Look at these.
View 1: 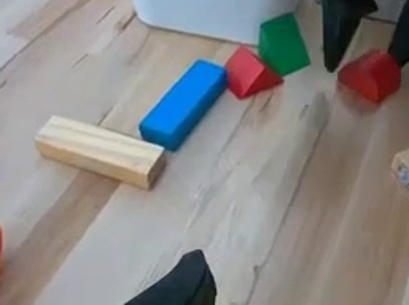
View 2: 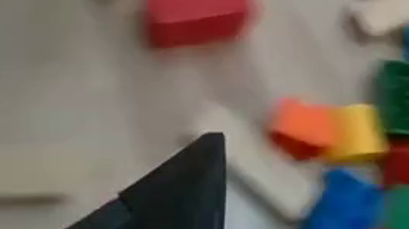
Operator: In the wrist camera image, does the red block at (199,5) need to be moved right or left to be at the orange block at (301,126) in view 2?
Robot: right
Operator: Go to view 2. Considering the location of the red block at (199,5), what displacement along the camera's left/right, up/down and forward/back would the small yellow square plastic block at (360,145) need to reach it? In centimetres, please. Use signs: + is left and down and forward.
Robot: [9.1, -7.9, 0.0]
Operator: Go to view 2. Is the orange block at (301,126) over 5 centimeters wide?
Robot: no
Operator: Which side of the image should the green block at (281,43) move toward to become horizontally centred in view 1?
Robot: left
